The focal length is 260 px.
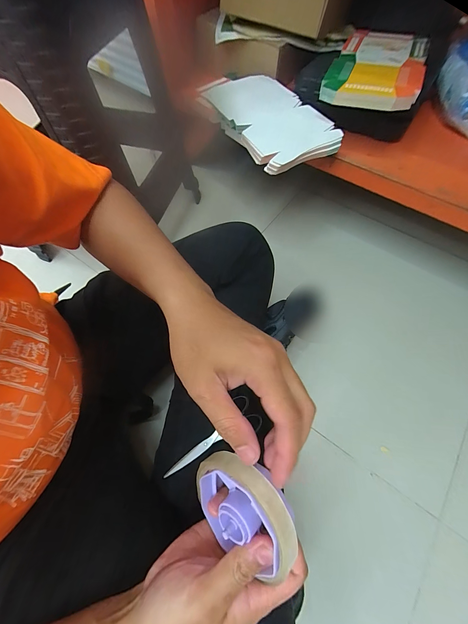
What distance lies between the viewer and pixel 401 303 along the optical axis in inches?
25.13

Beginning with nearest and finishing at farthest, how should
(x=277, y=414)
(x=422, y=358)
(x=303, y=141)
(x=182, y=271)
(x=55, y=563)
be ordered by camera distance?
(x=277, y=414), (x=182, y=271), (x=55, y=563), (x=422, y=358), (x=303, y=141)

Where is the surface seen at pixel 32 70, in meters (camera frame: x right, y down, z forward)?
(-0.247, -0.296, 0.314)

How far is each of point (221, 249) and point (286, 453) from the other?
31.6 centimetres

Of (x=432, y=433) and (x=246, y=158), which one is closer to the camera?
(x=432, y=433)

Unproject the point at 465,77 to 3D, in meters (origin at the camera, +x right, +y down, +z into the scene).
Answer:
(0.545, -0.552, 0.603)

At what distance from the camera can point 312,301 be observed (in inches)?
19.14

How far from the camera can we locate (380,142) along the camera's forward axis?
2.027ft

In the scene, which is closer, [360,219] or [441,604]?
[441,604]

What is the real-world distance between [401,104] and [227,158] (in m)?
0.437

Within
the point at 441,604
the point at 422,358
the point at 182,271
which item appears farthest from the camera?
the point at 422,358

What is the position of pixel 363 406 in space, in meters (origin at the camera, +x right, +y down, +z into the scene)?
(0.278, 0.202, 0.548)

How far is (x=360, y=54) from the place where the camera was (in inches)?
22.91

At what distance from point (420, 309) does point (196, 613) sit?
27.89 inches

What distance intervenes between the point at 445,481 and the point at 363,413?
0.547ft

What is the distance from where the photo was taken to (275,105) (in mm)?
637

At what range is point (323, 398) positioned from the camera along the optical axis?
0.559 meters

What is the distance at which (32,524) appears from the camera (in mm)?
285

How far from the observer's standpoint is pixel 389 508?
17.46 inches

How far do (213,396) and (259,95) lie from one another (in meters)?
0.784

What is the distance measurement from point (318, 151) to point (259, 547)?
0.621 m

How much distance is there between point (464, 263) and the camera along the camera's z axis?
0.668 m

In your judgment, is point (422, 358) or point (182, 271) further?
point (422, 358)
